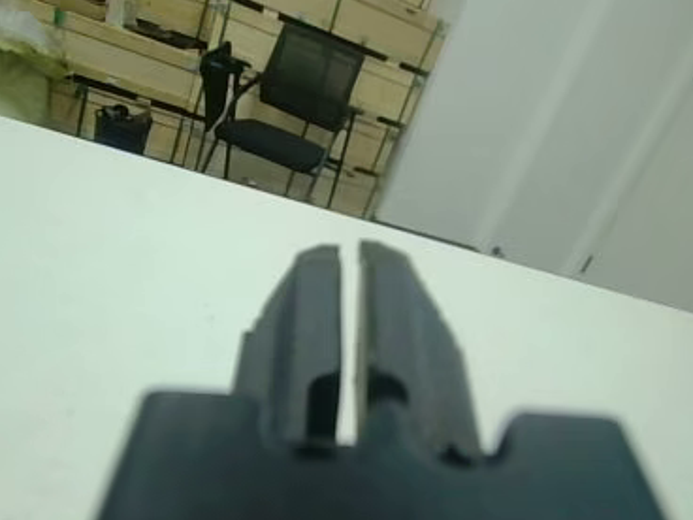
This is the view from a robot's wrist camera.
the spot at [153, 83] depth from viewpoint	2.70 meters
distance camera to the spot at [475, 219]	3.08 meters
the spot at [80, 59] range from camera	2.61 meters
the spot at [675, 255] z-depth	2.53 meters
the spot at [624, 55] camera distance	2.76 meters
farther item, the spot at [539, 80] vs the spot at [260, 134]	the spot at [539, 80]
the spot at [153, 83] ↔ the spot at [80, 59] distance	0.33 meters
